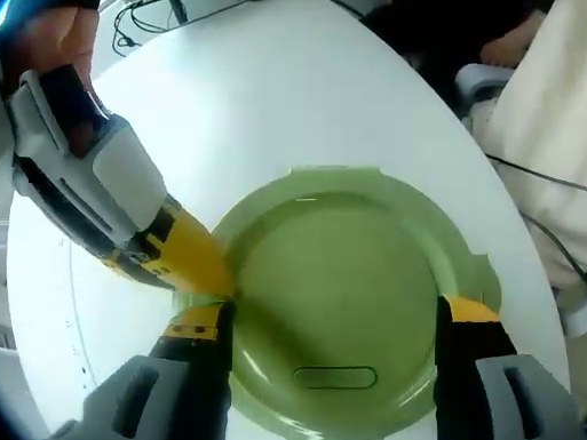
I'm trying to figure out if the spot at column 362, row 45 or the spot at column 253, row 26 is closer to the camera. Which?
the spot at column 362, row 45
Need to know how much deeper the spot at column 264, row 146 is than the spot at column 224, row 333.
about 14.6 centimeters
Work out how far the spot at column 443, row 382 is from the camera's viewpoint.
about 6.3 centimeters
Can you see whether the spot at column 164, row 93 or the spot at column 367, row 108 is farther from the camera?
the spot at column 164, row 93
